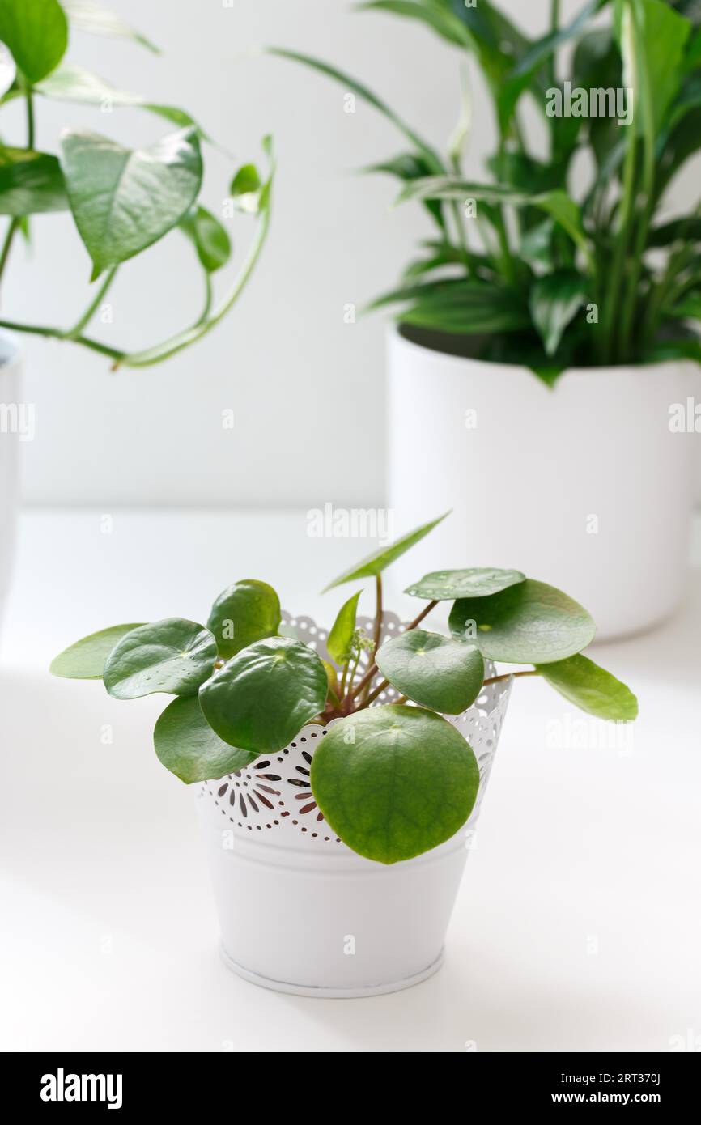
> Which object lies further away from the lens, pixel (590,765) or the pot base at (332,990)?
pixel (590,765)
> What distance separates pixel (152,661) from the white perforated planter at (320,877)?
11.2 centimeters
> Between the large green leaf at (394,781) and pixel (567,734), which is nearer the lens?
the large green leaf at (394,781)
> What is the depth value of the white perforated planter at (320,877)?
83.5 centimeters
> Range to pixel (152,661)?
82.1 centimeters
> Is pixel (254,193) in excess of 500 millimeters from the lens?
yep
